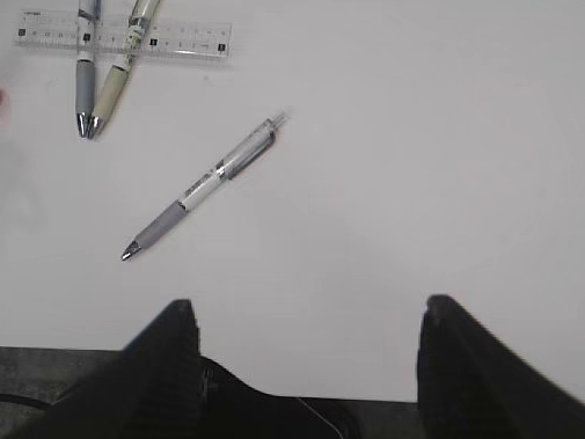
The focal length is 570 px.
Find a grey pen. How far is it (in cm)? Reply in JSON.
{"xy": [260, 140], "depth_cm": 39.0}
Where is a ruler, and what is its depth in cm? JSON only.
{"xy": [42, 28], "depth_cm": 41.8}
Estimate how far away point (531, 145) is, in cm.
38.1
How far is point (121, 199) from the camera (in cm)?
40.2
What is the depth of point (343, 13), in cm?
40.9
